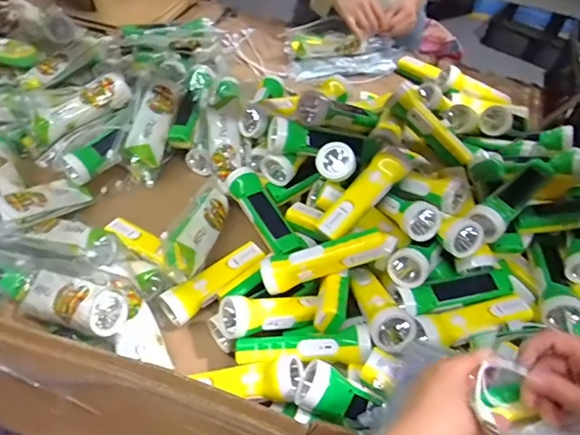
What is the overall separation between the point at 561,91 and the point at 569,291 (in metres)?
0.61

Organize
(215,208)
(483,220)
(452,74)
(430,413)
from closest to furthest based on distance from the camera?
(430,413) → (483,220) → (215,208) → (452,74)

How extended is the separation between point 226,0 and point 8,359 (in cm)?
174.4

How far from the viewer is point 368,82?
3.489 ft

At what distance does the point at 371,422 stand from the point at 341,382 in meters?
0.05

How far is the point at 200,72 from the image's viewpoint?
2.868ft

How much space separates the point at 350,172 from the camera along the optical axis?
66.0 cm

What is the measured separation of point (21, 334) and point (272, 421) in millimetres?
288

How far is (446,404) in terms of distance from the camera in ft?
1.15

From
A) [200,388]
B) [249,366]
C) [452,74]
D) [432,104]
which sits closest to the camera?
[200,388]

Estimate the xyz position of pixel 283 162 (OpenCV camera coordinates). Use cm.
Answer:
(-0.9, -8.3, 69.7)

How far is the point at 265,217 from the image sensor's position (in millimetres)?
689

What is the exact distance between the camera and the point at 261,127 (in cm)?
73.6

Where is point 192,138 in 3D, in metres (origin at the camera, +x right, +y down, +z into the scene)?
(-0.172, -0.138, 0.808)

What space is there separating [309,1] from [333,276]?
77.8cm

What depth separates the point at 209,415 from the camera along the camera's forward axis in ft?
1.44

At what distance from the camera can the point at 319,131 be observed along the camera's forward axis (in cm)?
69.8

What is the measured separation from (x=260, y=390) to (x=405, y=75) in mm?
825

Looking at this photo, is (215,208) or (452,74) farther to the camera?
(452,74)

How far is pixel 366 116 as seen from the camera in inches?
31.16

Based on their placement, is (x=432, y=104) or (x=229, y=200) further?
(x=432, y=104)

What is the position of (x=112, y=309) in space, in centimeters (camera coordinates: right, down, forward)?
(-21.9, 11.3, 55.7)

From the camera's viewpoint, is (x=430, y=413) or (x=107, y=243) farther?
(x=107, y=243)
